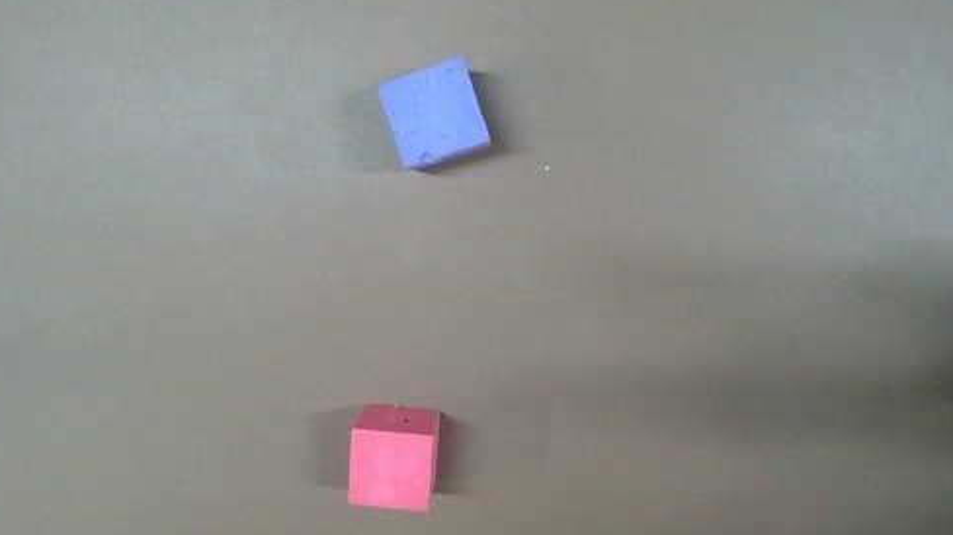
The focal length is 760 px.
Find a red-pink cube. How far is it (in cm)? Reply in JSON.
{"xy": [395, 461], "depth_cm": 54.6}
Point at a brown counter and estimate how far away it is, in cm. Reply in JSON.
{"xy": [825, 127], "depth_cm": 55.8}
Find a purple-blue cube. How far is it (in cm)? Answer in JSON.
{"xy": [432, 116], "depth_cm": 50.6}
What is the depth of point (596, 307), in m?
0.584
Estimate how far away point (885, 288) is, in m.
0.577
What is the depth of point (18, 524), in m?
0.625
